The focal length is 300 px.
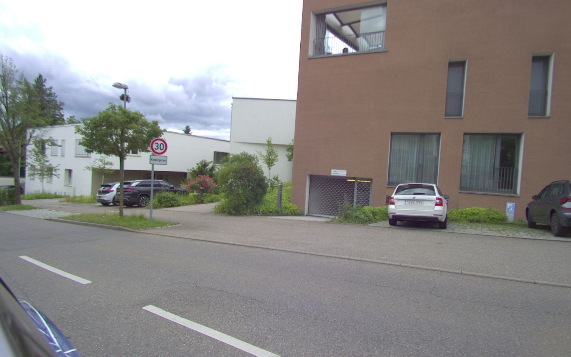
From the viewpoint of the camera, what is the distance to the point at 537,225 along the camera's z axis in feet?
33.4

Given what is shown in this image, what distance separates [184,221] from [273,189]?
14.9 ft

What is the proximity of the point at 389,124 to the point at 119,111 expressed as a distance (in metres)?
12.0

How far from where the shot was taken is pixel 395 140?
14.9 m

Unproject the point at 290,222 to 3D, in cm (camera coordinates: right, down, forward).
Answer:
(33, 161, 1094)

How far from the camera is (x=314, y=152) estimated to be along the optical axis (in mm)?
15945

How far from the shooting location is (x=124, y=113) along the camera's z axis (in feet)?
35.5

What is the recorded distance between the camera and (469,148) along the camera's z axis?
45.0ft

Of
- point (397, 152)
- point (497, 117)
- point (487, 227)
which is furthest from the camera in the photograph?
point (397, 152)

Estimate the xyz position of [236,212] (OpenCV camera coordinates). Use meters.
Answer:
(-1.99, 1.53, 13.29)

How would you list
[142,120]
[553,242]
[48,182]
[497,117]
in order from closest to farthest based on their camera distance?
[553,242] → [142,120] → [497,117] → [48,182]

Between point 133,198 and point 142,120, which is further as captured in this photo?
point 133,198

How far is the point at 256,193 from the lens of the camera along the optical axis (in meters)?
13.8

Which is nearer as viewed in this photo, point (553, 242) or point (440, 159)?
point (553, 242)

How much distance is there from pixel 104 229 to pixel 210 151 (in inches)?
1232

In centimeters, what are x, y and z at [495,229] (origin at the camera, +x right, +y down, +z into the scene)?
(663, 158, 919)

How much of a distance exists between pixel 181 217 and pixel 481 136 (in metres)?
14.2

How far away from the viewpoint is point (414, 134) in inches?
576

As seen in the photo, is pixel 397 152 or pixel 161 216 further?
pixel 397 152

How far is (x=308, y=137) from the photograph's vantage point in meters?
16.1

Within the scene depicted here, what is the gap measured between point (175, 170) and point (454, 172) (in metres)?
30.9

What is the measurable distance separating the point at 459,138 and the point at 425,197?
6155 mm

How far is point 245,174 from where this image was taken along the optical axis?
13.5 metres
